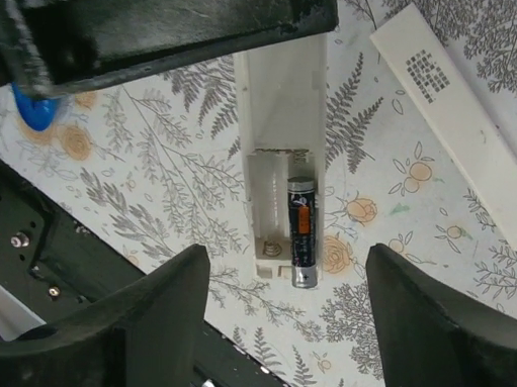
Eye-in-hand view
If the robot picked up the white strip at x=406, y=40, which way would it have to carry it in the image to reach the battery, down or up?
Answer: down
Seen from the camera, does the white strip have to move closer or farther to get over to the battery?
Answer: closer
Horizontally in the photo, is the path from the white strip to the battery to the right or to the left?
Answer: left
